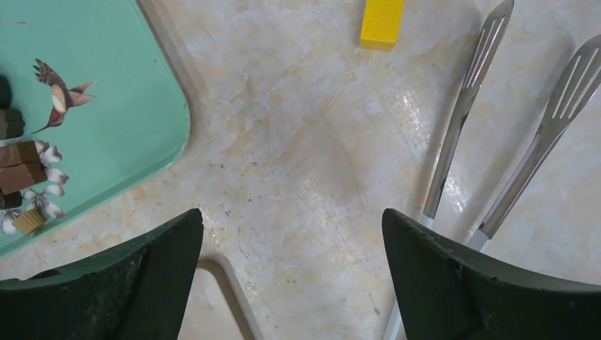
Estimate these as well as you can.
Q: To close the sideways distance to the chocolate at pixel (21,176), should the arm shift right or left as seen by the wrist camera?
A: left
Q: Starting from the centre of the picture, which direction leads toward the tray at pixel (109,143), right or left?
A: left
